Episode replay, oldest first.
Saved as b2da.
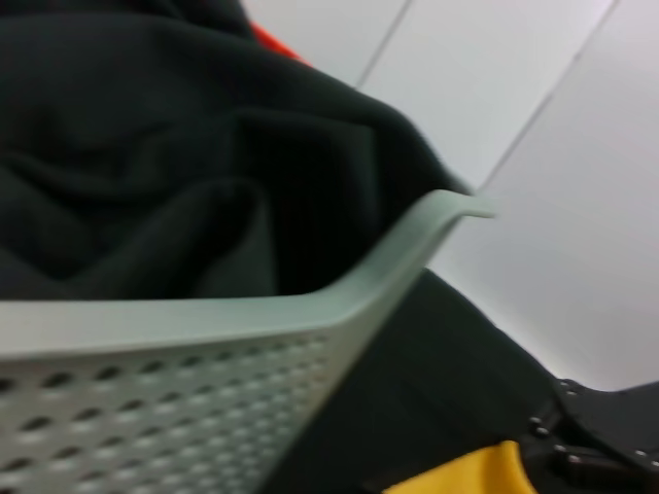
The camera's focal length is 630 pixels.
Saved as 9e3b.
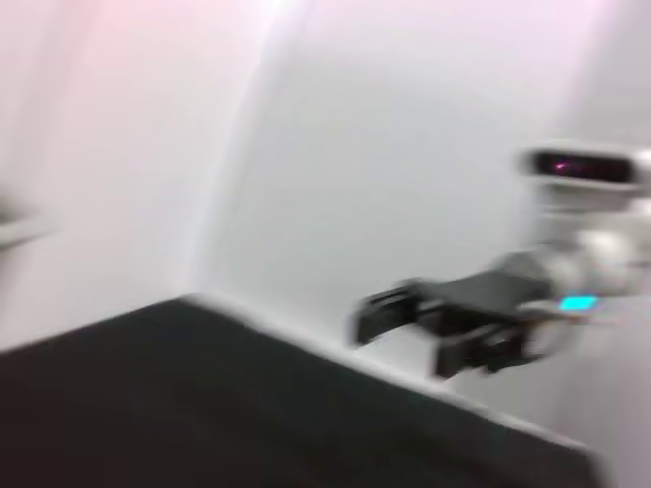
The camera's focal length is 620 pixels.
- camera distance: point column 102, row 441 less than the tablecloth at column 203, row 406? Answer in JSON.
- {"value": true}
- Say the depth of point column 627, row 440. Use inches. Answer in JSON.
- {"value_in": 32.5}
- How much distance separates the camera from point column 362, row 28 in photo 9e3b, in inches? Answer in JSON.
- {"value_in": 32.4}
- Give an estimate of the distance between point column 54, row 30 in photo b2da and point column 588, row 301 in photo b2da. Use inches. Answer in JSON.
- {"value_in": 29.3}
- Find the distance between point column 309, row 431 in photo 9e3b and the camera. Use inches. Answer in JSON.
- {"value_in": 25.0}
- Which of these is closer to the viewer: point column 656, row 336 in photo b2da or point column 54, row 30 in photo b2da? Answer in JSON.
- {"value": "point column 54, row 30 in photo b2da"}
